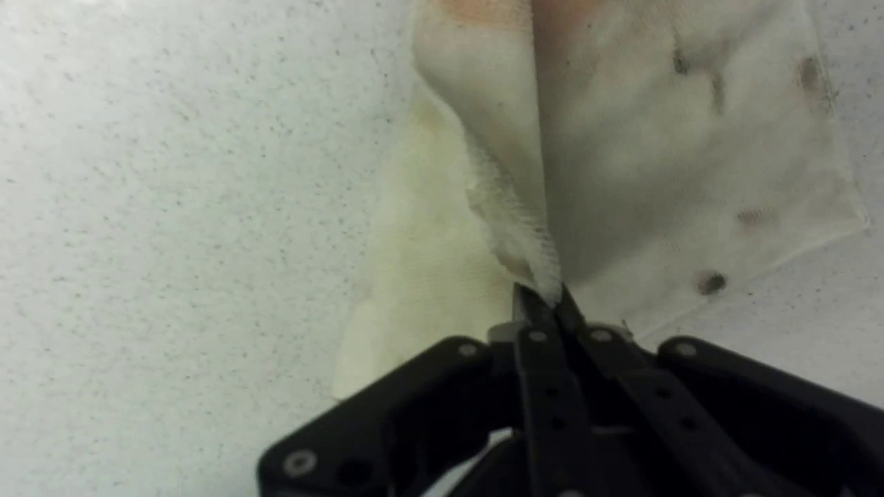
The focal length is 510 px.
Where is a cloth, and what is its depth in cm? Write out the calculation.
Pixel: (618, 161)
Endpoints: (382, 197), (834, 114)
Apparent span = √((834 − 382)² + (197 − 114)²) = 460 px
Physical span ≈ 21.5 cm
Depth = focal length × physical span ÷ apparent span = 510 × 21.5 ÷ 460 = 23.8 cm
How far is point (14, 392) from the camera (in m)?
0.264
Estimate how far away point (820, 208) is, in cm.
26.0
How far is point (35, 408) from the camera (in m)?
0.270
